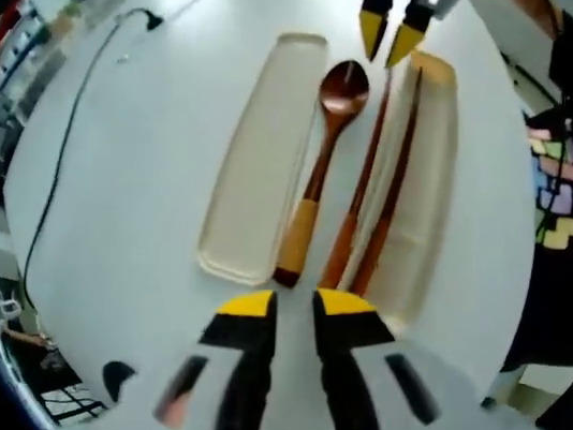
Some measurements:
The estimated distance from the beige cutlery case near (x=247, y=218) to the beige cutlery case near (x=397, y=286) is 0.108 m.
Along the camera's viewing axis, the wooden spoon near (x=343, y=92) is 0.162 m out.
